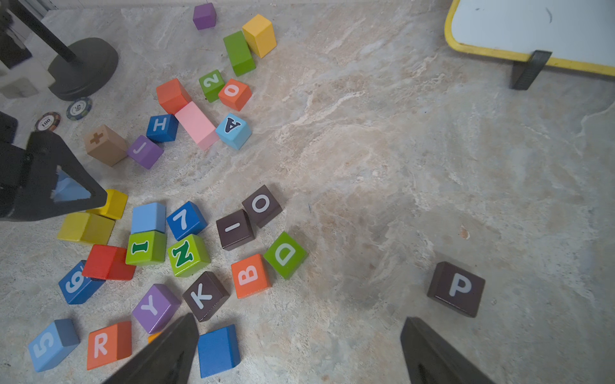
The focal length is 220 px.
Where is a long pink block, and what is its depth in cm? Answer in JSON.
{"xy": [191, 116], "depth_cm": 27.6}
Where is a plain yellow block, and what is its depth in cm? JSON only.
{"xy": [259, 35], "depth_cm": 28.6}
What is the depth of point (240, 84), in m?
0.28
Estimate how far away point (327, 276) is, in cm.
20.3
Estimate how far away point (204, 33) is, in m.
0.35
